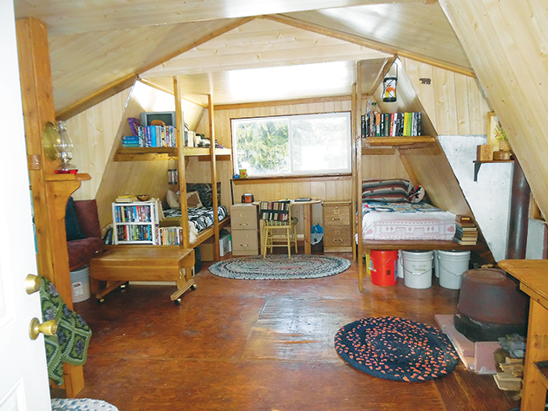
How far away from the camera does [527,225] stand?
9.45 ft

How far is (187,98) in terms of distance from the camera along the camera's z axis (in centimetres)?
512

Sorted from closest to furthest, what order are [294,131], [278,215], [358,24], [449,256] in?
[358,24] → [449,256] → [278,215] → [294,131]

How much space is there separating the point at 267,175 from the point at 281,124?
2.76ft

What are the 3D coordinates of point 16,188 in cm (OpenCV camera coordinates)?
(-62, -4, 89)

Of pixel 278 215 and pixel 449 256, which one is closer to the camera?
pixel 449 256

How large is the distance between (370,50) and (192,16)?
1.88 m

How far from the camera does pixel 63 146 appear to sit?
210 cm

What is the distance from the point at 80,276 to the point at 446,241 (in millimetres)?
3698

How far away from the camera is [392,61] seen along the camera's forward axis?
11.4 feet

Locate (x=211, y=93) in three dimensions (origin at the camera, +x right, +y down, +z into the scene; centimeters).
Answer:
(-85, -151, 502)

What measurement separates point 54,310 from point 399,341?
2188 millimetres

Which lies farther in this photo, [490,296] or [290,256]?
[290,256]

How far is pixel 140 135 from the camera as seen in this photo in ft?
13.1

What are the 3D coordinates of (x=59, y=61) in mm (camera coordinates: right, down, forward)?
(-1585, -1066, 2745)

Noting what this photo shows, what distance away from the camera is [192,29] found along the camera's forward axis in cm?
330

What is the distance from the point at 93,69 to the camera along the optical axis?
3.08m

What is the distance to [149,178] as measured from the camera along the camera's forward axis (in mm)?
4974

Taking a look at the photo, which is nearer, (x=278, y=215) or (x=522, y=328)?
(x=522, y=328)

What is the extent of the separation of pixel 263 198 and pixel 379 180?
1840 millimetres

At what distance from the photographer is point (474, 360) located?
230cm

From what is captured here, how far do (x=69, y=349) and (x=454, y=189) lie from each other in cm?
355

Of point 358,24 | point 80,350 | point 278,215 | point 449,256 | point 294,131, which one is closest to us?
point 80,350
